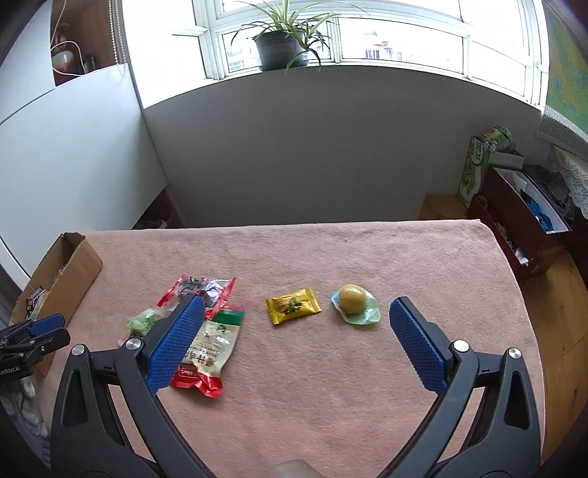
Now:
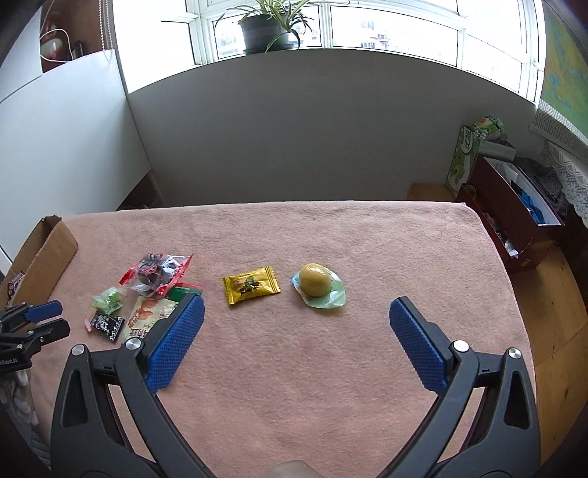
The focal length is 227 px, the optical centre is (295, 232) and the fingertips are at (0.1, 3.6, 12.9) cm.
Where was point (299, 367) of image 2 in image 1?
[342, 377]
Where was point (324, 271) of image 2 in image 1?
[360, 291]
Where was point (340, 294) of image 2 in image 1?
[375, 311]
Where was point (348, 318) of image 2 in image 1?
[382, 332]
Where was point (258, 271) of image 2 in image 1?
[299, 292]
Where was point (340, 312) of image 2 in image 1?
[376, 327]
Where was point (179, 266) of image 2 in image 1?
[223, 290]
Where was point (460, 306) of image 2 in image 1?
[477, 316]
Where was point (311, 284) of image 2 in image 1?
[351, 303]
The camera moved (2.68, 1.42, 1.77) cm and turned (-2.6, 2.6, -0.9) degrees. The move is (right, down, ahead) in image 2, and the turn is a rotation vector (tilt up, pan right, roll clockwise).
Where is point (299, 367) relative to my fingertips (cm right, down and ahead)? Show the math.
Match in image 1: (342, 377)
Lens distortion: too large to triangulate
Depth by eye ≈ 14.5 cm
Right of the camera ≈ 0.3 cm
Down from the camera ≈ 9.9 cm
From the fingertips = (right, down, depth) - fingertips = (0.3, 9.9, 14.5) - (0.1, 3.6, 12.9) = (0.2, 6.3, 1.6) cm
Between the fingers? no
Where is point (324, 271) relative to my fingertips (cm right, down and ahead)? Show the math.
Match in image 1: (360, 291)
Lens distortion: too large to triangulate
Depth by eye ≈ 18.5 cm
Right of the camera = (x - centre x) · depth / focal length = (324 - 295) · 18.5 / 227 = 2.4 cm
Down from the camera = (y - centre y) · depth / focal length = (271 - 232) · 18.5 / 227 = 3.2 cm
From the fingertips = (right, down, depth) - fingertips = (2.4, 3.2, 18.5) - (0.1, 3.6, 12.9) = (2.3, -0.4, 5.6) cm
Between the fingers? no
